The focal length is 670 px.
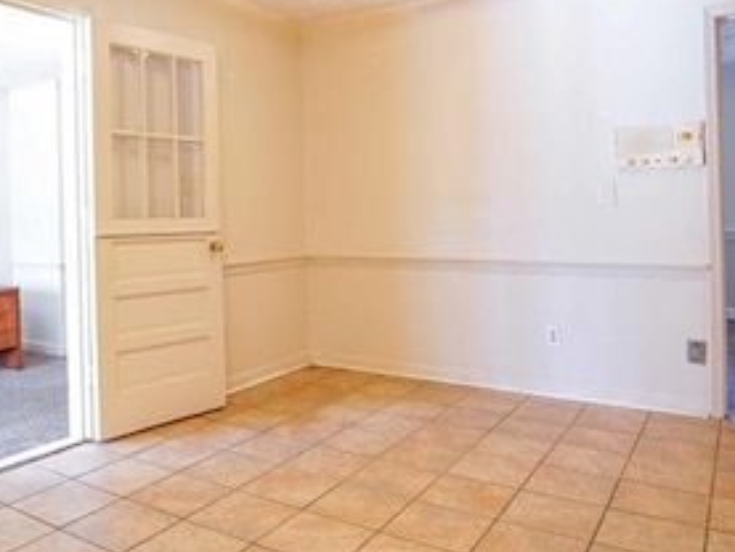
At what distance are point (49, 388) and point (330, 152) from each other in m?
2.45

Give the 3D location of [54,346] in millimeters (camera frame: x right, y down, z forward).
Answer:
(-2536, 555, 5146)

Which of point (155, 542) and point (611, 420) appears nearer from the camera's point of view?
point (155, 542)

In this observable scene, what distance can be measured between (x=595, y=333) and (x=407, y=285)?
3.70ft

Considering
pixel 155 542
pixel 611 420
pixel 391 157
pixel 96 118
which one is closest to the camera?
pixel 155 542

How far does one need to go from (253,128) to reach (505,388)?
222 cm

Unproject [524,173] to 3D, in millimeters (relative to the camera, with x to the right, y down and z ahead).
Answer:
(874, -626, 4121)

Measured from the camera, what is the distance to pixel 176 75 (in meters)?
3.54

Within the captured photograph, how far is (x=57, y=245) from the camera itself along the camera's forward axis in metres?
5.05

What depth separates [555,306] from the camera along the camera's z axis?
4.13 meters

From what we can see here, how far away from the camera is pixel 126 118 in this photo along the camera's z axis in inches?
128

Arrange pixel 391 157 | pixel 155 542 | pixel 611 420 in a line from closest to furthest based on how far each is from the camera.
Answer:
1. pixel 155 542
2. pixel 611 420
3. pixel 391 157

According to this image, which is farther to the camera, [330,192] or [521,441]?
[330,192]

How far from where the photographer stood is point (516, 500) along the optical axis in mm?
2768

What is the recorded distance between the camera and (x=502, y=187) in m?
4.19

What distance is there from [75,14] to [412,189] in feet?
7.66

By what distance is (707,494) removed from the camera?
2892mm

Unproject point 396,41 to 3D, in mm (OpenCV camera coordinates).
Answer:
(160, -1550, 4354)

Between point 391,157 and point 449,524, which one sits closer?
point 449,524

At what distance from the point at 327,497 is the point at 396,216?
7.31 ft

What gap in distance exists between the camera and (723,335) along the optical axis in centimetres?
379

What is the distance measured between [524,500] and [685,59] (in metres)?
2.41

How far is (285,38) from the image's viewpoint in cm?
450
